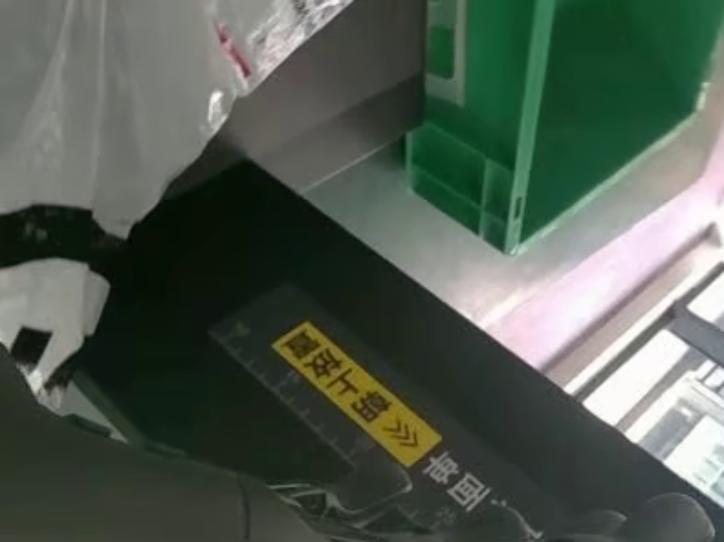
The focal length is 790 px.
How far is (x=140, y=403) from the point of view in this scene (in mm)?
328

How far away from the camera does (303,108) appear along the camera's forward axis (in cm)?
44.9

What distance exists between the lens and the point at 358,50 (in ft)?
1.498

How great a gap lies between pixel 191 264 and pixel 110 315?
42 mm

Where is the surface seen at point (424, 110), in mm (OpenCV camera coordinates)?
(43, -105, 525)

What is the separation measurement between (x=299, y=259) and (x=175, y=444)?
107 millimetres

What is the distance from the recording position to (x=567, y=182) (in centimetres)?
57.7

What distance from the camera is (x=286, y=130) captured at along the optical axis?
448 mm

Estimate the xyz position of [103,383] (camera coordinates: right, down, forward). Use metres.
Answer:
(-0.102, 0.046, 0.337)

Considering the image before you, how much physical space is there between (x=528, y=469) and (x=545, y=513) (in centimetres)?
1.9

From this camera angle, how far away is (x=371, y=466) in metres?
0.300

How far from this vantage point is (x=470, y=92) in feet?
1.604

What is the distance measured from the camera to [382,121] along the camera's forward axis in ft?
1.648

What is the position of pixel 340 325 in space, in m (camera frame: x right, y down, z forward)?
(-0.008, 0.024, 0.350)

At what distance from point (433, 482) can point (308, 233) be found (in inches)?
5.82

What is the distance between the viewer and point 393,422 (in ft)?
1.028
